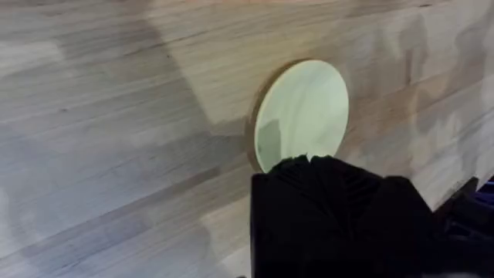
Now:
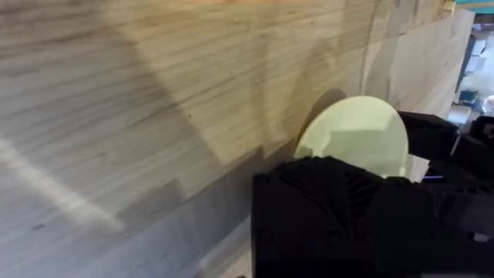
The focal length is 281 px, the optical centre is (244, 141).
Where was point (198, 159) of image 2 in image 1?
[178, 91]
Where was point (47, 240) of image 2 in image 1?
[69, 120]
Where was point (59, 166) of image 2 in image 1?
[75, 74]
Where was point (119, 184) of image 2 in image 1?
[115, 95]
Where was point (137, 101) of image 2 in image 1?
[126, 40]
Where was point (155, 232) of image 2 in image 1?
[144, 138]
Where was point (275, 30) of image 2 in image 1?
out of view
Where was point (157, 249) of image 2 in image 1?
[146, 151]
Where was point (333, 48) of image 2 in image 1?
[320, 14]
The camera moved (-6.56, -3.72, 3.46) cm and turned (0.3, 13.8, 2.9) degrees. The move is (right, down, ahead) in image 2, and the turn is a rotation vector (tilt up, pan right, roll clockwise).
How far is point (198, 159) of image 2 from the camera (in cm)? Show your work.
In image 1: (178, 91)
Lens distortion: small
Corrected for the turn = (178, 91) rotated by (-0.3, -13.8, -2.9) degrees = (98, 93)
Disparity in x = 98 - 198 = -100 px
Pixels from centre = 98 - 244 = -146 px
Depth = (focal length * move right - pixels from centre * move ahead) / disparity = (281 * (-6.56) - (-146) * 3.46) / (-100) = (-1843.36 - (-505.16)) / (-100) = -1338.2 / (-100) = 13.4 cm
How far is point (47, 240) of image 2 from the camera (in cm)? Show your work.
In image 1: (69, 120)
Lens distortion: small
Corrected for the turn = (69, 120) rotated by (-0.3, -13.8, -2.9) degrees = (-45, 130)
Disparity in y = 130 - 240 = -110 px
Pixels from centre = 130 - 141 = -11 px
Depth = (focal length * move down - pixels from centre * move ahead) / disparity = (281 * (-3.72) - (-11) * 3.46) / (-110) = (-1045.32 - (-38.06)) / (-110) = -1007.26 / (-110) = 9.2 cm
